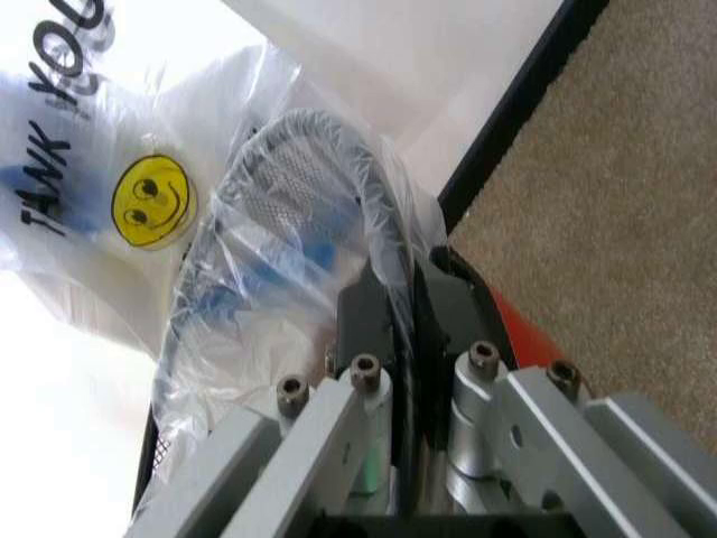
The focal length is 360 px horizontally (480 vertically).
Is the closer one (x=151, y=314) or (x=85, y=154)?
(x=85, y=154)

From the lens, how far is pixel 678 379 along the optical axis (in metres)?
0.307

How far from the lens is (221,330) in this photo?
0.223 metres

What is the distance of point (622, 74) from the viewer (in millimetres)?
385

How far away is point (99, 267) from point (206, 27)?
0.178 m

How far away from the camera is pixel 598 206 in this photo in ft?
1.249

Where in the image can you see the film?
[258,281]

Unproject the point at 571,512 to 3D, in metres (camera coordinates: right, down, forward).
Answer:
(0.036, 0.030, 0.060)

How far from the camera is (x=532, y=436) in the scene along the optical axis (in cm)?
7.0

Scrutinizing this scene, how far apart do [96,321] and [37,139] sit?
0.121 m

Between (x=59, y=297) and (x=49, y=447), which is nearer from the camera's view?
(x=59, y=297)

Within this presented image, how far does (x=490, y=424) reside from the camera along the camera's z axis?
0.084m

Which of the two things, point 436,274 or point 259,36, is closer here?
point 436,274

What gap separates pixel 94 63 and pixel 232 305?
0.587 feet

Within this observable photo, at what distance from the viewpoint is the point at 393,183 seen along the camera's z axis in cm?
12.9

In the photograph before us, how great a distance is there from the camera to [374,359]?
8.7 centimetres

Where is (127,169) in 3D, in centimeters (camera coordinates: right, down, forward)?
(-19.7, -6.7, 31.3)

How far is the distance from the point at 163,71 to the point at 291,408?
0.890 feet
